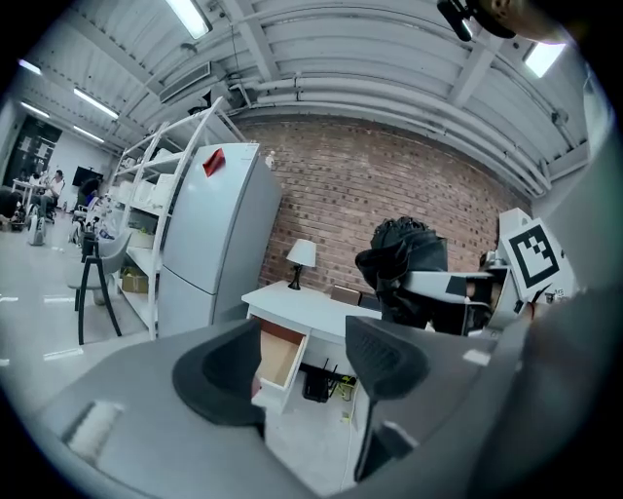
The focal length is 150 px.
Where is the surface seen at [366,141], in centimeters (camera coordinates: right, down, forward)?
(57.7, -107.0, 124.4)

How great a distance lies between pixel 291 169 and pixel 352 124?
0.868m

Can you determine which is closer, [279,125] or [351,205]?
[351,205]

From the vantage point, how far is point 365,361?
0.227ft

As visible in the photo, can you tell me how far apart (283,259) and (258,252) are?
0.242m

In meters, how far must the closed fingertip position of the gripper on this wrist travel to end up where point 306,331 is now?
0.618

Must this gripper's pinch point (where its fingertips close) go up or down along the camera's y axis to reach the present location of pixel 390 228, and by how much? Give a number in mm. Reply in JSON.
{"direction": "up", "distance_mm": 80}

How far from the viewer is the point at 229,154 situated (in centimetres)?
70.0

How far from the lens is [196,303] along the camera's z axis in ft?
2.174

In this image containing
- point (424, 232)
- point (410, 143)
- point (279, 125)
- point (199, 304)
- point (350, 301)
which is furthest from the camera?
point (279, 125)

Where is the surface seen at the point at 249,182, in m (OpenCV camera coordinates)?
(-0.327, -0.356, 0.736)

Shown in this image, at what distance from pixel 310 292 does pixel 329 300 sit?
0.162 metres

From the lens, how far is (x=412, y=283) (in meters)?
0.149

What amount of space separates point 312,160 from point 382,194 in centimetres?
72.3

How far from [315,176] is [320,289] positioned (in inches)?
39.67

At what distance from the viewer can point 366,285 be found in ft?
3.706

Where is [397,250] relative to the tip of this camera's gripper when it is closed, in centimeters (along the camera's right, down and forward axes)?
(9.3, -4.9, 4.3)

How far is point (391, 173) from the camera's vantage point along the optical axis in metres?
1.179

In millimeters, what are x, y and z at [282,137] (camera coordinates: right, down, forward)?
(-292, -1207, 1385)

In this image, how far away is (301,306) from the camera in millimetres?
770

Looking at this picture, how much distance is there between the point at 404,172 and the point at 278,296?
4.955 feet

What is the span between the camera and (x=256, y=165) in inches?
29.20

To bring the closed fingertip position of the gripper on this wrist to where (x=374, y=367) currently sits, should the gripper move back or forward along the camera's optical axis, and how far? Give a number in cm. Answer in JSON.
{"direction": "back", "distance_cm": 4.9}

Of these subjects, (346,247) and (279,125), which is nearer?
(346,247)

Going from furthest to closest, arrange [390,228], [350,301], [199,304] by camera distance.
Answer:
[350,301] > [199,304] > [390,228]

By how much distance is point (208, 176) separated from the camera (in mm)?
707

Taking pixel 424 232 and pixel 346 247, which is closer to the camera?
pixel 424 232
